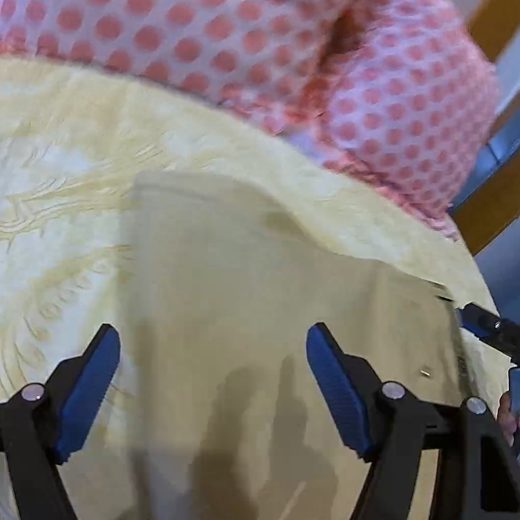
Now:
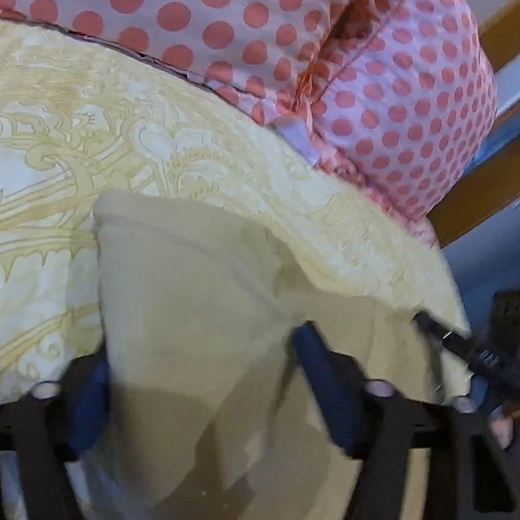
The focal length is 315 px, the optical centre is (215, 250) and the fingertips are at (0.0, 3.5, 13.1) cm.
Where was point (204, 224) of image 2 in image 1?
[215, 191]
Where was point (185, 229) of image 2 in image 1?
[200, 192]
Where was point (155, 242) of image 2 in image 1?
[178, 199]
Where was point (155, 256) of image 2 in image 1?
[178, 207]
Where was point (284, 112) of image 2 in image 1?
[290, 121]
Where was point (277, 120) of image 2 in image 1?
[285, 129]
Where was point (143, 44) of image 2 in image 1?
[166, 75]
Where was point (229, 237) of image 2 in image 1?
[234, 200]
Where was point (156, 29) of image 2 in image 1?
[174, 62]
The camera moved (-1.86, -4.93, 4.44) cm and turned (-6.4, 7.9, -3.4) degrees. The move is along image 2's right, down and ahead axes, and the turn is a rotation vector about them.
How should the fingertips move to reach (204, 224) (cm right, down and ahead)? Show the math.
In image 1: (215, 191)
Lens distortion: small
With the camera's turn undone = (215, 191) rotated by (6.4, -7.9, 3.4) degrees = (175, 152)
Shift in y = 152 - 224 = -72 px
Pixels from centre = 152 - 250 = -98 px
Depth = (focal length × move down - pixels from centre × move ahead) / shift = (315 × (-4.93) - (-98) × 4.44) / (-72) = (-1552.95 - (-435.12)) / (-72) = -1117.83 / (-72) = 15.5 cm
Right of the camera = (x - centre x) × depth / focal length = (204 - 215) × 15.5 / 315 = -0.5 cm
Down from the camera = (y - centre y) × depth / focal length = (224 - 250) × 15.5 / 315 = -1.3 cm
From the fingertips = (right, down, depth) - fingertips = (-0.5, -1.3, 15.5) - (0.0, 3.5, 13.1) = (-0.5, -4.8, 2.4) cm
If I closed now, would that point be between the fingertips? no
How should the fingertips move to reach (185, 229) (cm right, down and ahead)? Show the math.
In image 1: (200, 192)
Lens distortion: small
With the camera's turn undone = (200, 192) rotated by (6.4, -7.9, 3.4) degrees = (160, 151)
Shift in y = 151 - 229 = -78 px
Pixels from centre = 151 - 250 = -99 px
Depth = (focal length × move down - pixels from centre × move ahead) / shift = (315 × (-4.93) - (-99) × 4.44) / (-78) = (-1552.95 - (-439.56)) / (-78) = -1113.39 / (-78) = 14.3 cm
Right of the camera = (x - centre x) × depth / focal length = (185 - 215) × 14.3 / 315 = -1.4 cm
Down from the camera = (y - centre y) × depth / focal length = (229 - 250) × 14.3 / 315 = -1.0 cm
From the fingertips = (right, down, depth) - fingertips = (-1.4, -1.0, 14.3) - (0.0, 3.5, 13.1) = (-1.4, -4.5, 1.2) cm
If I closed now, would that point be between the fingertips? no
